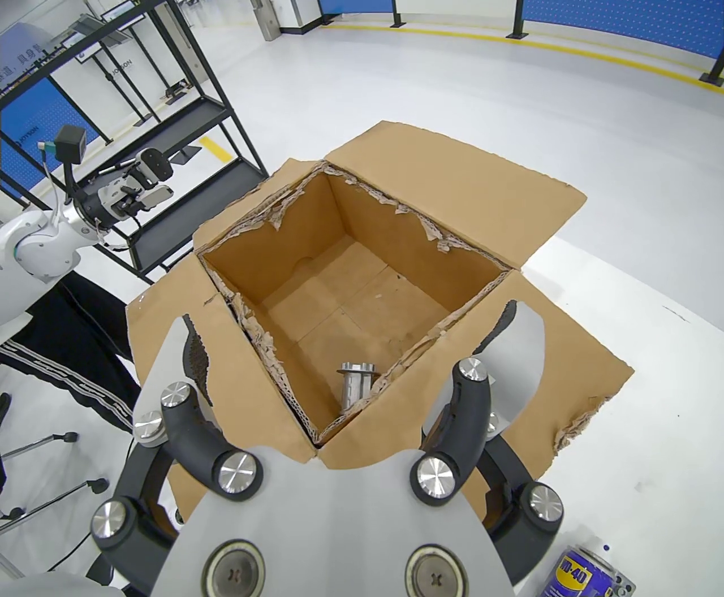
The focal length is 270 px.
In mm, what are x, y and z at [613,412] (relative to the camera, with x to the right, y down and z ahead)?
(308, 141, 290)

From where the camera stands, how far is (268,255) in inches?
17.17

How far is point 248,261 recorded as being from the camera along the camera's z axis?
0.424 meters

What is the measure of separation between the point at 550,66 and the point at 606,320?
96.48 inches

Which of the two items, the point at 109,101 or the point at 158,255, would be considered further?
the point at 109,101

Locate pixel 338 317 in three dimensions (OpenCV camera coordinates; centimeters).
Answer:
(-1.8, 4.4, 44.6)

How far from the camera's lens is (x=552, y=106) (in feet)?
5.142

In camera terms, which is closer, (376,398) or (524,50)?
(376,398)

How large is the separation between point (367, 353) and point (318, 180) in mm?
267

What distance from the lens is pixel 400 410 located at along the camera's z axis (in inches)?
8.54

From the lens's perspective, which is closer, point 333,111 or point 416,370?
point 416,370

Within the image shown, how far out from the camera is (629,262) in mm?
1010

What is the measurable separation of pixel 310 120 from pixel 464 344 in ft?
8.077

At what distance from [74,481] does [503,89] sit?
3.308m

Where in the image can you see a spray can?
(582,577)

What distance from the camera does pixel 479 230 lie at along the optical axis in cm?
26.8

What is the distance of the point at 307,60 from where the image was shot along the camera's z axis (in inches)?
113.78

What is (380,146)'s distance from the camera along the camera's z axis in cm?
38.0
